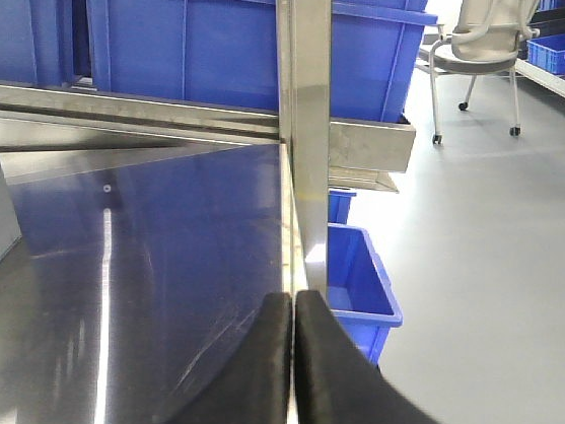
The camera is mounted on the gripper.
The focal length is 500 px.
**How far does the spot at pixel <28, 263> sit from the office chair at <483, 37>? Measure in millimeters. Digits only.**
2718

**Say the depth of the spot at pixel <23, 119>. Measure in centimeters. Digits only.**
64.2

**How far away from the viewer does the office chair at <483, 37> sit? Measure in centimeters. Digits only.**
261.8

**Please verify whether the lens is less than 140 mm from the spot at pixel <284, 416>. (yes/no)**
yes

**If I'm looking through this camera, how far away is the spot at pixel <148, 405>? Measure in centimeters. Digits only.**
28.1

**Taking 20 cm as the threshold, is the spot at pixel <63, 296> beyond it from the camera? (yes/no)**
yes

